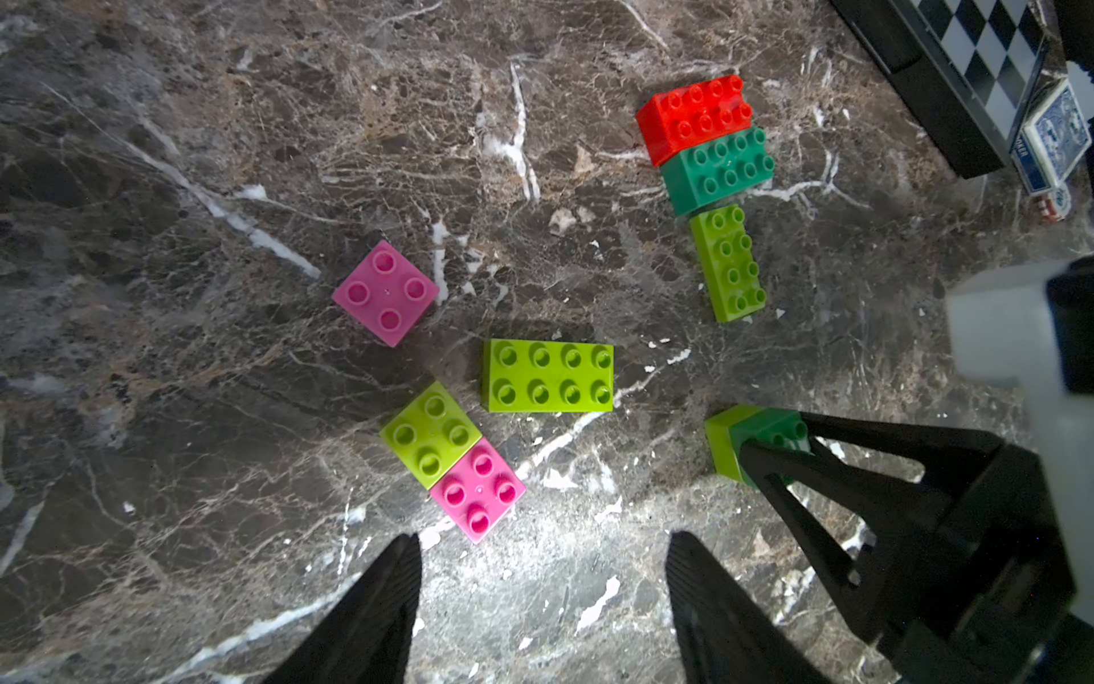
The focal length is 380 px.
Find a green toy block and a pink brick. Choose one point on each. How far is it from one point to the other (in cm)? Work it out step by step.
Green toy block: pixel (537, 376), depth ≈ 18.2 cm
Pink brick: pixel (385, 293), depth ≈ 16.3 cm
Offset in the image plane ≈ 7.3 cm
Depth offset = 18.2 − 16.3 = 1.9 cm
Straight-line distance = √(offset in the image plane² + depth offset²) = √(7.3² + 1.9²) = 7.5 cm
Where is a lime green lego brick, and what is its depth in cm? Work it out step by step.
Position in the image: (723, 243)
Edge pixels: (714, 209), (744, 315)
Size in the image = √((744 − 714)² + (315 − 209)²) = 110 px
Physical size ≈ 6.2 cm
Distance = focal length × physical size ÷ size in the image = 380 × 6.2 ÷ 110 = 21.4 cm
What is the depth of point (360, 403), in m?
0.17
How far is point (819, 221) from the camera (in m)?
0.28
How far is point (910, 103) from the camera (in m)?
0.31
